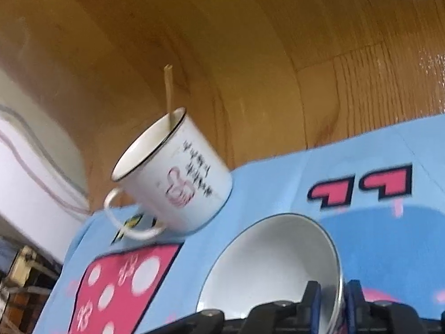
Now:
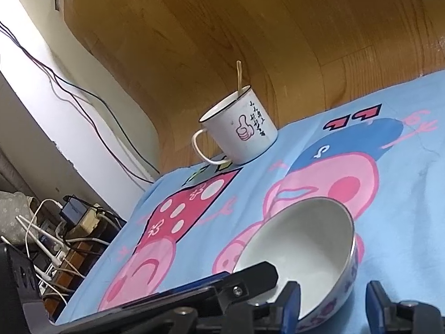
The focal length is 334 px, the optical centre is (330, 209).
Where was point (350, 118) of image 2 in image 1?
[356, 186]
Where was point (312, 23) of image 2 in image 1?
[285, 2]
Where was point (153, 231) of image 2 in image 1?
[82, 319]
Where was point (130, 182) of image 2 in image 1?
[62, 213]
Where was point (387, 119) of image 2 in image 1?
[434, 212]
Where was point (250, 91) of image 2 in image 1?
[185, 121]
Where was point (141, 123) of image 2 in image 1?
[63, 141]
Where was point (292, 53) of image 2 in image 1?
[251, 50]
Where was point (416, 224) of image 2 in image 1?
out of view
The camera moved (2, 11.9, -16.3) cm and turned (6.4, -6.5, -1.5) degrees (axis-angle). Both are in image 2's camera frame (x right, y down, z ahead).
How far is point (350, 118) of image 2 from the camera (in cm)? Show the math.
In image 1: (356, 186)
Lens distortion: small
Without the rotation = (356, 186) rotated by (-6.4, 6.5, 1.5) degrees = (395, 225)
Shift in y = 225 − 118 = 107 px
Pixels from centre = 225 − 209 = 16 px
Depth = (focal length × move down − pixels from centre × move ahead) / shift = (334 × 11.9 − 16 × (-16.3)) / 107 = (3974.6 − (-260.8)) / 107 = 4235.4 / 107 = 39.6 cm
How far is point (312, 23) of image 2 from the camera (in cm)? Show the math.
In image 1: (285, 2)
Lens distortion: too large to triangulate
Estimated depth ≈ 43.2 cm
